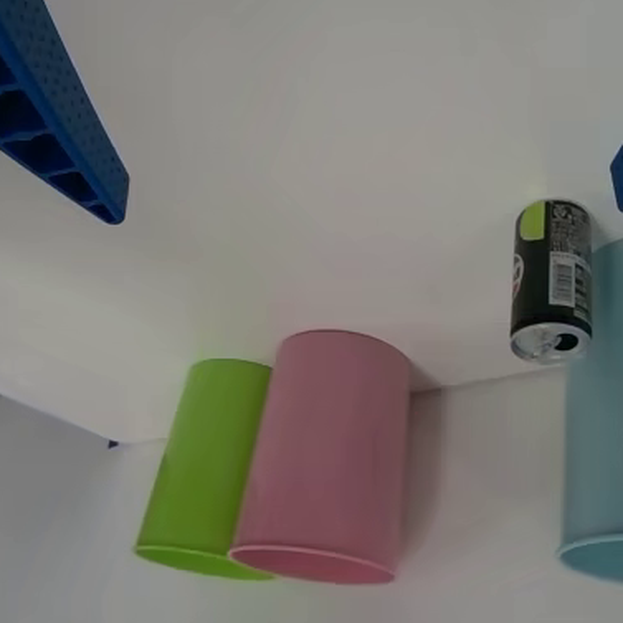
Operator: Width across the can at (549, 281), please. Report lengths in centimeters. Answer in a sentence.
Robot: The estimated width of the can at (549, 281) is 5.0 cm.
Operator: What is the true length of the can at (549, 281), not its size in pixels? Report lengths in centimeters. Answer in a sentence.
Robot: The maximum extent of the can at (549, 281) is roughly 11.1 cm.
